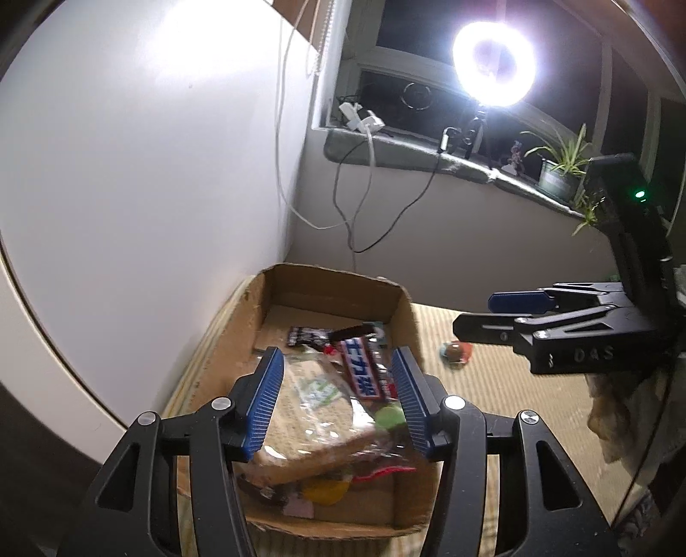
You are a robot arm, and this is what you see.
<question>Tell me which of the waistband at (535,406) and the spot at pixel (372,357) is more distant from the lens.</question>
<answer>Not in the image.</answer>
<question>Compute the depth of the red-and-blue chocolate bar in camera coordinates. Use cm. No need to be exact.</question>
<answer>20 centimetres.</answer>
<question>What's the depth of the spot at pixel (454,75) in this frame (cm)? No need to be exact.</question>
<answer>90 centimetres.</answer>
